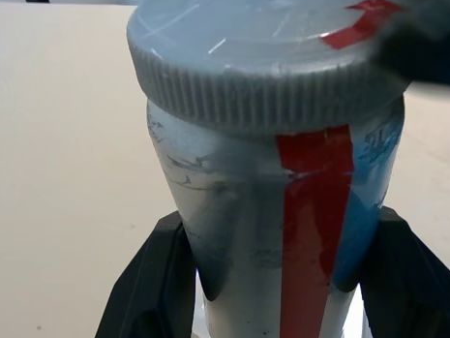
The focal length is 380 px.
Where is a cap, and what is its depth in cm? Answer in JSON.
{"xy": [242, 49], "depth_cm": 5.8}
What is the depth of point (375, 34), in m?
0.06
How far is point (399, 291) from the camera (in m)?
0.08
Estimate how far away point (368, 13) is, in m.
0.06
